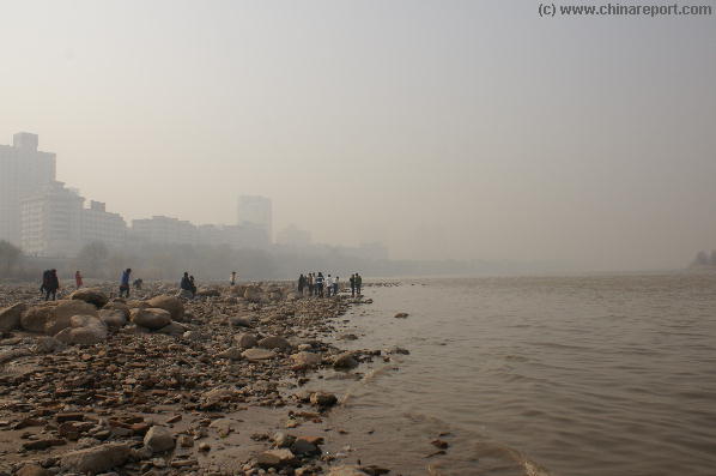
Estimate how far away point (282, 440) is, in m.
6.051
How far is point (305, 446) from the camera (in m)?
6.020
